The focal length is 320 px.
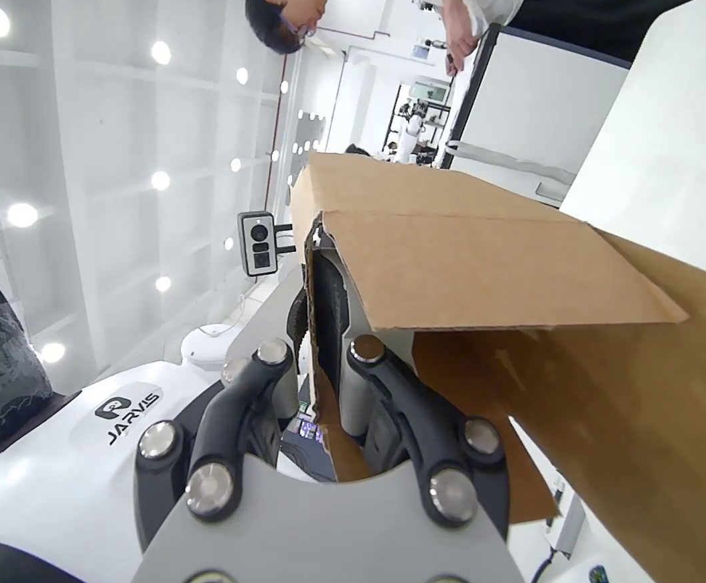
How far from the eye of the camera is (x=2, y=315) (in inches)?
14.95

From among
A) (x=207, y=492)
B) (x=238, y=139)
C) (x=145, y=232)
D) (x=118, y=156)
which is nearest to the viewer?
(x=207, y=492)

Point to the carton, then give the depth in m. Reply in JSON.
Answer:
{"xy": [491, 263], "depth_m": 0.099}

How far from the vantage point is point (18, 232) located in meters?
3.067

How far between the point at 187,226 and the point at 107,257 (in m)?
1.477

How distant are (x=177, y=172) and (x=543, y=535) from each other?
18.831 feet

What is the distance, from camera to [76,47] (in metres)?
3.036

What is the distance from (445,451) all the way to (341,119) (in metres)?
7.922

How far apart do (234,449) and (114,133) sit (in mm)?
5143

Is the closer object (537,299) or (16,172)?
(537,299)

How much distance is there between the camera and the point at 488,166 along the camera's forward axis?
2.707ft

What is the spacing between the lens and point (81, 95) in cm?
321.9

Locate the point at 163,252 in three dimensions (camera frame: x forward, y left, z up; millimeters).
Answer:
(4874, 3038, 593)

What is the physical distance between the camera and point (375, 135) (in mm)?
6920

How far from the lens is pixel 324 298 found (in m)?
0.116

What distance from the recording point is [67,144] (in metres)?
3.221

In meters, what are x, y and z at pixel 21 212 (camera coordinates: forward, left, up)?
(3.018, 3.503, 0.815)

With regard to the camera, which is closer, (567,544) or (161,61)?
(567,544)
